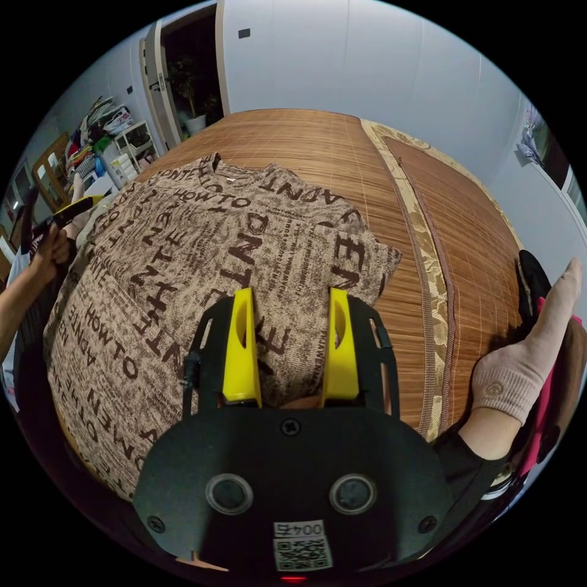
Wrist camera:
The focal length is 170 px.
Q1. Tell me if the surface at 162,395 is nearer to the camera than 29 centimeters. Reply YES or NO.
A1. YES.

Q2. How far is the surface at 421,337 located from the surface at 246,173?
A2. 40.2 centimeters.

Q3. the depth at the surface at 421,337?
A3. 16.8 centimeters.

Q4. Between the surface at 403,333 and the surface at 414,186, which is at greater depth?
A4. The surface at 414,186.

Q5. Estimate the distance that separates the surface at 414,186 and the surface at 437,297.
A5. 30.7 centimeters.

